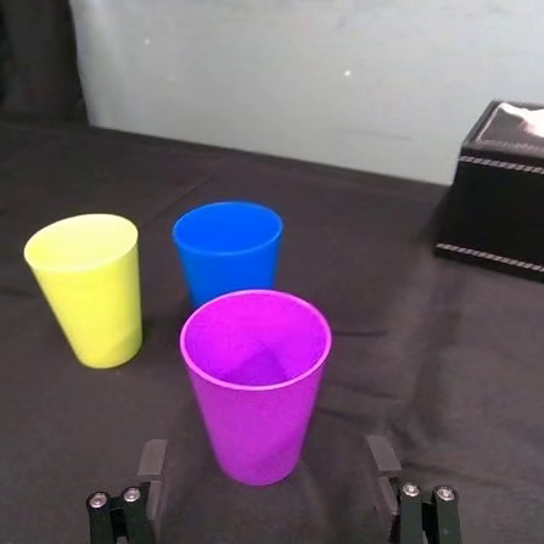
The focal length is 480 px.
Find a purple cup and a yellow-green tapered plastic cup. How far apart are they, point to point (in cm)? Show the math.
Purple cup: at (253, 346), depth ≈ 24.5 cm
Yellow-green tapered plastic cup: at (97, 268), depth ≈ 25.1 cm
Offset in the image plane ≈ 9.1 cm
Depth offset = 25.1 - 24.5 = 0.6 cm
Straight-line distance = √(offset in the image plane² + depth offset²) = √(9.1² + 0.6²) = 9.1 cm
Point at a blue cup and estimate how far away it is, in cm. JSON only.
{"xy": [226, 242], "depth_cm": 32.3}
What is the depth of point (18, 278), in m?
0.397
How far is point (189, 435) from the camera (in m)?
0.266
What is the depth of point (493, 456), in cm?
24.8
